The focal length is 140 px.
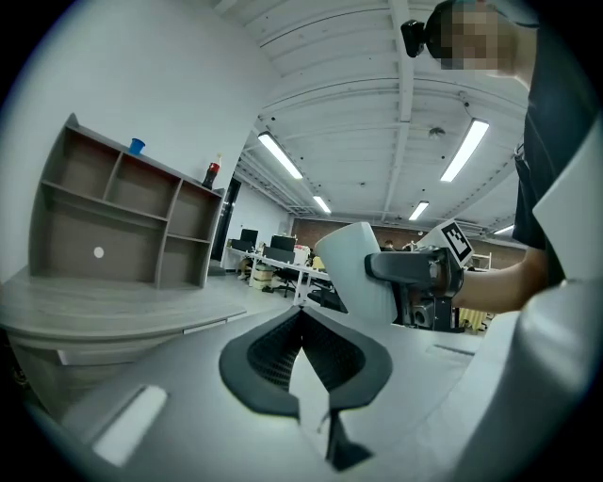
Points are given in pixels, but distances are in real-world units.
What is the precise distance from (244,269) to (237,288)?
0.737 metres

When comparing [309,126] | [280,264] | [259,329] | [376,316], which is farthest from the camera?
[280,264]

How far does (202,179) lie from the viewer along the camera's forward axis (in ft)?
2.413

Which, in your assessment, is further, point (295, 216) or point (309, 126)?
point (295, 216)

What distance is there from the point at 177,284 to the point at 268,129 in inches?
98.43

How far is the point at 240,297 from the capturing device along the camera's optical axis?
232.9 cm

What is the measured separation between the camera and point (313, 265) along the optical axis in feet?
8.335

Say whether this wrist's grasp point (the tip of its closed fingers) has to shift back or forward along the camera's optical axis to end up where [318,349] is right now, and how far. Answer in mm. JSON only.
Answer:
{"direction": "back", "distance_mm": 30}

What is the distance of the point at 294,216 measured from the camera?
508.8cm

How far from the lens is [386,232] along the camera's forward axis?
13.795 feet

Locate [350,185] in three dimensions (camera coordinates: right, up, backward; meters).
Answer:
(1.176, 1.280, -3.262)

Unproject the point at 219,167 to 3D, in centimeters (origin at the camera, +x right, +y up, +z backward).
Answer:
(-48.4, 41.8, -71.5)

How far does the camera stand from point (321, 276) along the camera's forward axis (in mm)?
2319

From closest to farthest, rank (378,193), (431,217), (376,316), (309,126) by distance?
(376,316) < (309,126) < (378,193) < (431,217)

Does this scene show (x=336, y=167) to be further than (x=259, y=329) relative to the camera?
Yes

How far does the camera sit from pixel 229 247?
345.8cm

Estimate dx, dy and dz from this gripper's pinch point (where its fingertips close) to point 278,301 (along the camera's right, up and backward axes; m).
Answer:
(-0.460, -1.179, -2.489)

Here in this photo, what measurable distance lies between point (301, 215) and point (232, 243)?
2.586 metres

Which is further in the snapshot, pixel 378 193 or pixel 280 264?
pixel 378 193

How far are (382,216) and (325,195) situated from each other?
1.940m

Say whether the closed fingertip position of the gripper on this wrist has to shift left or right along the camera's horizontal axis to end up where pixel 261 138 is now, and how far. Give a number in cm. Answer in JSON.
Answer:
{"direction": "left", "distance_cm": 56.5}

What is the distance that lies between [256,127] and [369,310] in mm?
2713

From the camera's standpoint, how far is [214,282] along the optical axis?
2.671 m

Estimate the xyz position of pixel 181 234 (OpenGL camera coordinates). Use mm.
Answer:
(-687, 19, -672)

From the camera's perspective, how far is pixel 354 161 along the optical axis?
7.897 feet

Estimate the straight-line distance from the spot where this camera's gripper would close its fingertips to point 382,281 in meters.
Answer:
0.085

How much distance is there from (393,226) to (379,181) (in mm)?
2077
